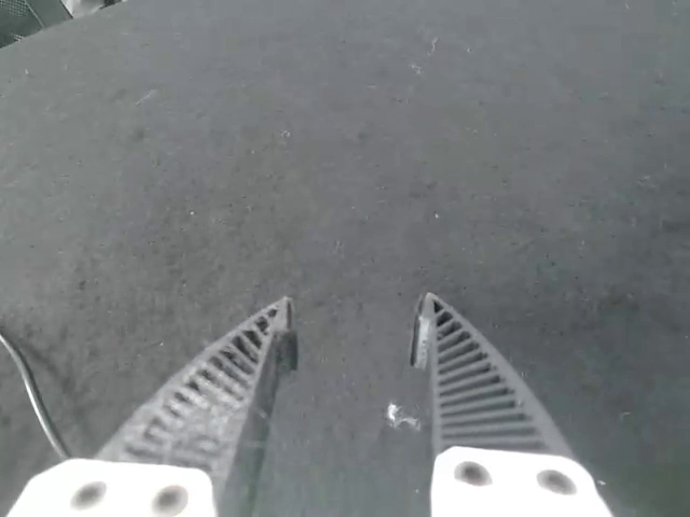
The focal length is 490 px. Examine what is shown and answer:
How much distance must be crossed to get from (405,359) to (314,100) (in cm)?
15.7

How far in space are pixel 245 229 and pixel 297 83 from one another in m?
0.10

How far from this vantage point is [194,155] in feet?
0.91

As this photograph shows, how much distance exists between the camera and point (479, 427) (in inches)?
3.54

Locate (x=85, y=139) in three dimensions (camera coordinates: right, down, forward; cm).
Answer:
(-15.5, -6.9, 30.2)

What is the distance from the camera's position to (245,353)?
11.0 cm

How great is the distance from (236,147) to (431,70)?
0.12 metres

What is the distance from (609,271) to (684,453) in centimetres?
7.0

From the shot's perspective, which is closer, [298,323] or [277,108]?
[298,323]

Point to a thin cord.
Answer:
(31,393)

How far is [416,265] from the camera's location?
21.8cm

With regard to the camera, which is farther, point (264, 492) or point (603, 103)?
point (603, 103)

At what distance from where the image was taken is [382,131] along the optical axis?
0.26 meters

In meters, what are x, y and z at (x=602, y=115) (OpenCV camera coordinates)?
(0.126, -0.065, 0.235)

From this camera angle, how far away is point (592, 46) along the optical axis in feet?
0.84

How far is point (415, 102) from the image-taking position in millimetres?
262

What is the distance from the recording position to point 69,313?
0.24m

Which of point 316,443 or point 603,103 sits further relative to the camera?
point 603,103
